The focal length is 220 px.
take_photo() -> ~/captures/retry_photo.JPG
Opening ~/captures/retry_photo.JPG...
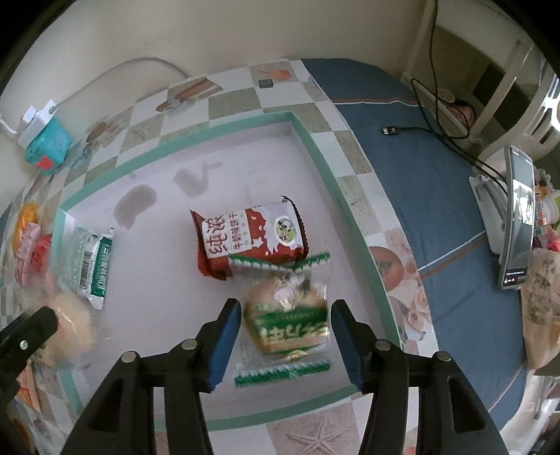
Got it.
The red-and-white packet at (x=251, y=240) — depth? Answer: 5.4in or so.
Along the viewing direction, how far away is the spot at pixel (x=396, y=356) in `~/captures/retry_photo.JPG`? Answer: Somewhere near 2.6in.
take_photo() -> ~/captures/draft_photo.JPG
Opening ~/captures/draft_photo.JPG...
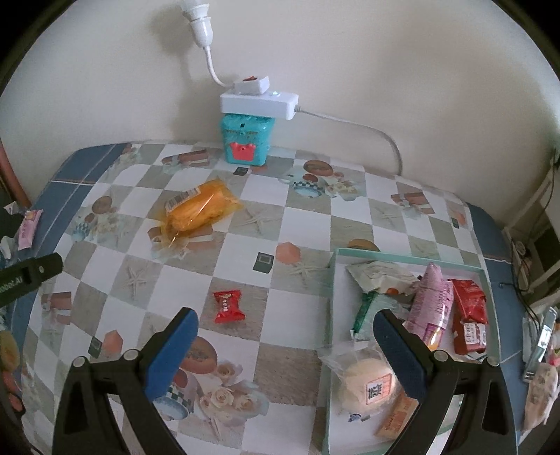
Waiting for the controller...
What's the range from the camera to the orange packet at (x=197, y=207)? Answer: Close to 9.4in.
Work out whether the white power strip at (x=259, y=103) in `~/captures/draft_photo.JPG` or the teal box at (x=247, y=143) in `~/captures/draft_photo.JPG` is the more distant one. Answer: The teal box is the farther one.
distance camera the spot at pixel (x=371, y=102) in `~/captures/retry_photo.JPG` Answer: Roughly 9.3in from the viewpoint.
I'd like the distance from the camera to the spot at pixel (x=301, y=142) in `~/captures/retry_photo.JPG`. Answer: Close to 7.2in.
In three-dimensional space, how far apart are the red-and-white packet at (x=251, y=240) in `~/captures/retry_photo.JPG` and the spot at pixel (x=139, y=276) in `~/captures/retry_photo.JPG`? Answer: Roughly 4.2in in a straight line.
